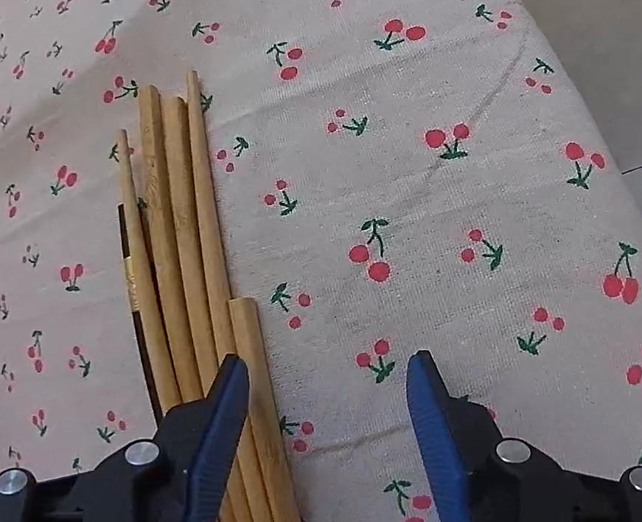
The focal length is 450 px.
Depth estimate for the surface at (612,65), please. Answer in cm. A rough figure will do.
35 cm
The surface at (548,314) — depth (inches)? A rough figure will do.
4 in
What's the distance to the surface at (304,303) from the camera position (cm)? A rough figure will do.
13 cm
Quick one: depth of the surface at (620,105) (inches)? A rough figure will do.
14 in
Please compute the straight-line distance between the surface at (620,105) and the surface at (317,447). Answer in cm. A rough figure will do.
41 cm
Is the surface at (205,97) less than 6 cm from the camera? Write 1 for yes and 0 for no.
0
